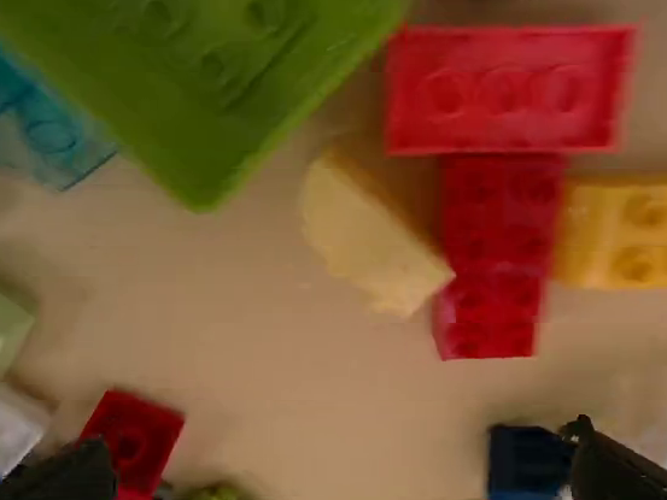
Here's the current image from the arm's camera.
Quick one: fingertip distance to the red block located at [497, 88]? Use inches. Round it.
4 in
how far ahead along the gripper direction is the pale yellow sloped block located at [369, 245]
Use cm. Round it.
5 cm
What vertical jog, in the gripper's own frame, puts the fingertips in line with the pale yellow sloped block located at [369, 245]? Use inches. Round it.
1 in up
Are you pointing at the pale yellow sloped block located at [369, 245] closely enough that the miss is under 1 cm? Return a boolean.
false
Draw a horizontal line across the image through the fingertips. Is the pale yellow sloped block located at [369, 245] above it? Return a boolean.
true
